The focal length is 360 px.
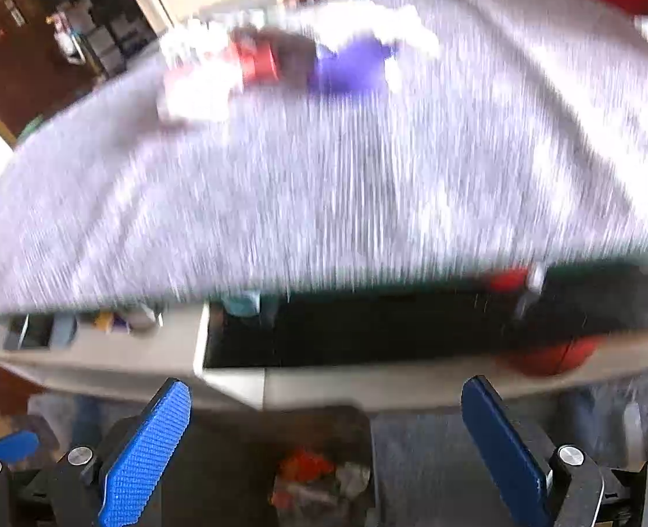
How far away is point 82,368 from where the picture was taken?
1.195 feet

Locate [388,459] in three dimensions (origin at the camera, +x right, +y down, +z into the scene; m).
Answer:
(0.087, 0.260, 0.421)

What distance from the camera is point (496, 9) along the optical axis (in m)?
0.261

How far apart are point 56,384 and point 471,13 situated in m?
0.922

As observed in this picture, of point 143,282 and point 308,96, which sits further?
point 308,96

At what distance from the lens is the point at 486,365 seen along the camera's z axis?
15.75 inches

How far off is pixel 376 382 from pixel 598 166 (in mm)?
371

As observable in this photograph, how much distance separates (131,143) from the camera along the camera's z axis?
0.867 feet

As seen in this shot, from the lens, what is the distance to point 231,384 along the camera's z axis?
14.72 inches

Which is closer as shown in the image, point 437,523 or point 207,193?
point 207,193

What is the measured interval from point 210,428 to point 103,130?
0.327m

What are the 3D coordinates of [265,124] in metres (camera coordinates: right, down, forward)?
(-0.037, -0.089, 0.214)

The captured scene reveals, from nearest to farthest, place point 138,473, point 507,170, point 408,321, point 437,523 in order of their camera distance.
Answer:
point 138,473 < point 507,170 < point 408,321 < point 437,523

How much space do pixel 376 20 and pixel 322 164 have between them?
0.510 ft

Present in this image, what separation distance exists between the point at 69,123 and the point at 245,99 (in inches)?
14.63

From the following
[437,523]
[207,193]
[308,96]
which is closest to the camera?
[207,193]

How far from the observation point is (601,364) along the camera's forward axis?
357 mm

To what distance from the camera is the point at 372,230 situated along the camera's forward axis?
0.473ft

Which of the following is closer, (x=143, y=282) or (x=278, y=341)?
(x=143, y=282)

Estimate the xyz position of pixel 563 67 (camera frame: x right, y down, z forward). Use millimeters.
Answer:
(170, -143, 185)

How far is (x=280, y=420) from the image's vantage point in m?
0.262

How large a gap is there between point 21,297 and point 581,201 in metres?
0.353

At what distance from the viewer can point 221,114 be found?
0.787 ft
